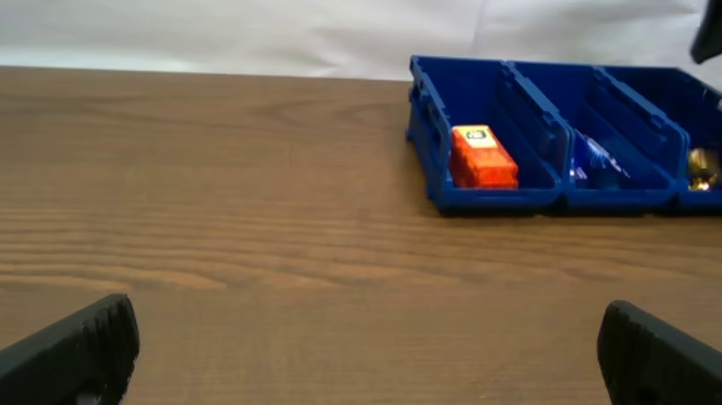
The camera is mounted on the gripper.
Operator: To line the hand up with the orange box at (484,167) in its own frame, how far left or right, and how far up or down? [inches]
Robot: It's 3.3in to the right and 4.3in down in the gripper's frame.
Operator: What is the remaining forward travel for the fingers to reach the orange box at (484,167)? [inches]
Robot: Still 10.8in.
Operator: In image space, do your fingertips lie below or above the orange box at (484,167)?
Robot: In the picture, the fingertips are below the orange box at (484,167).
